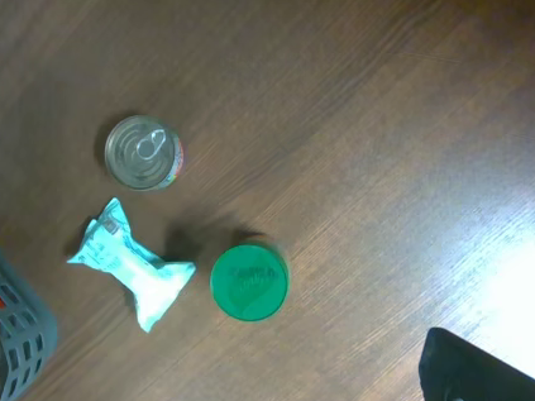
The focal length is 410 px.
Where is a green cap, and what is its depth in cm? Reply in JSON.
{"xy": [251, 271], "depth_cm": 34.6}
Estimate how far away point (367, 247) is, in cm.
40.7
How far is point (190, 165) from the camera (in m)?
0.440
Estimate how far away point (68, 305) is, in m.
0.470
